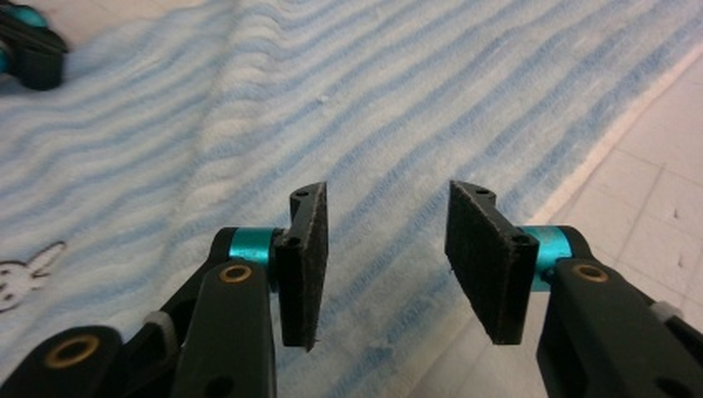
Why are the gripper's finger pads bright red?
They aren't red; the finger pads are black.
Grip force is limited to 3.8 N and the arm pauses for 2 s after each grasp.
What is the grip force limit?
The grip force limit is 3.8 N.
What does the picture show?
An open black gripper with teal parts is above a blue-and-white striped towel lying on a pale tiled-looking surface.
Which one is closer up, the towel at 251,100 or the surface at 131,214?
surface at 131,214
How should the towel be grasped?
Pinch a fold or edge gently.
